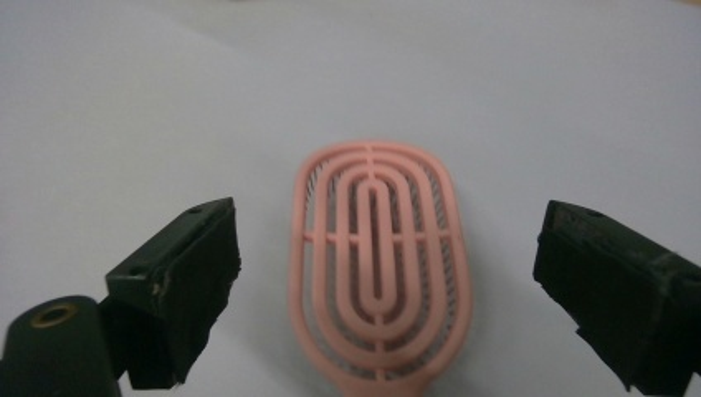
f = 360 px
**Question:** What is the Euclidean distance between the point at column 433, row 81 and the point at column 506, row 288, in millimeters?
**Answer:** Approx. 143 millimeters.

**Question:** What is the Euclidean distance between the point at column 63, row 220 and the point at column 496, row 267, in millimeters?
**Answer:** Approx. 230 millimeters.

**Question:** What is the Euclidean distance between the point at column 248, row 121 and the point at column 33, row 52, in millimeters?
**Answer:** Approx. 176 millimeters.

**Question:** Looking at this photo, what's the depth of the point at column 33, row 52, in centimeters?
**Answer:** Approx. 25.7 centimeters.

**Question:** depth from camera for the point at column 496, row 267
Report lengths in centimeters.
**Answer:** Approx. 18.1 centimeters.

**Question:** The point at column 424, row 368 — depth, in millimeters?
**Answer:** Approx. 133 millimeters.

